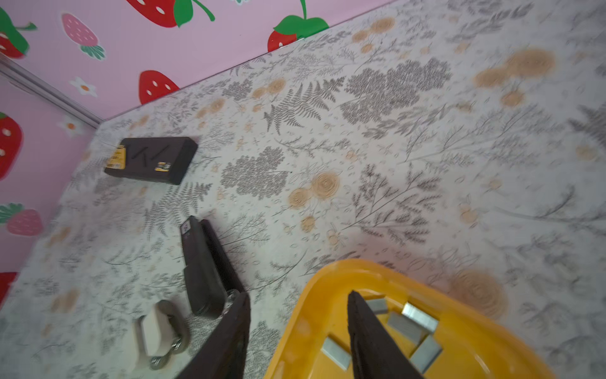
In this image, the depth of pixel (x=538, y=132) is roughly 22.1 cm.
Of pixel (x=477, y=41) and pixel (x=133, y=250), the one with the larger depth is pixel (x=133, y=250).
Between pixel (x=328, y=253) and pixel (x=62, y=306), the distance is 49.8 cm.
